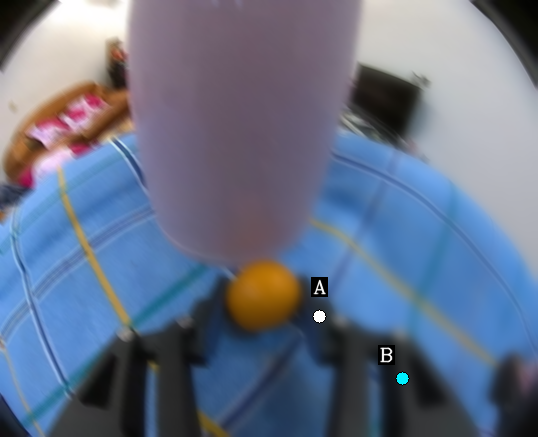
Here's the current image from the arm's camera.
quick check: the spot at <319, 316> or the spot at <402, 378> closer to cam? The spot at <402, 378>.
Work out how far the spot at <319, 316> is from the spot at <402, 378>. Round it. Approx. 5 cm.
